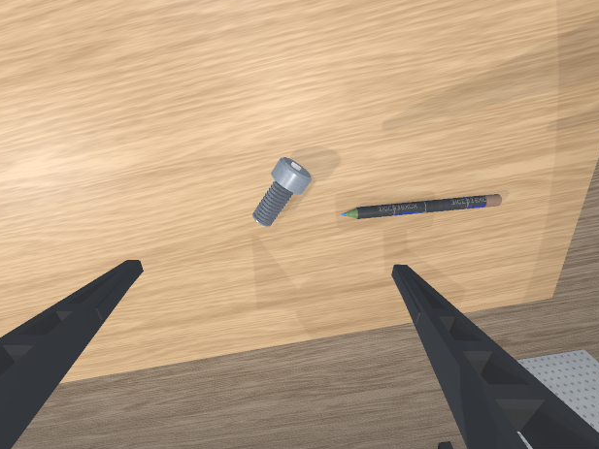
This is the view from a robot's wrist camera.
Give me the depth of the spot at (x=28, y=56). Use inches. 5.9 inches
farther from camera: the spot at (x=399, y=413) or the bolt @ (x=282, y=190)? the spot at (x=399, y=413)
Determine the distance from the pen @ (x=424, y=207) to the bolt @ (x=282, y=190). Use inches. 4.1 inches
Of the spot at (x=222, y=379) and the spot at (x=2, y=1), which lies nearer to the camera? the spot at (x=2, y=1)
Could you estimate how much farther the spot at (x=453, y=288) is from the camera than the pen @ (x=424, y=207) (inches)? 2.0 inches
What distance is the spot at (x=315, y=428) from the camera at (inches)? 61.9 inches
The spot at (x=22, y=116) — depth (inches)? 6.5 inches
How far apart, point to point, are the spot at (x=453, y=288) and the spot at (x=22, y=116) (inches)? 13.6 inches
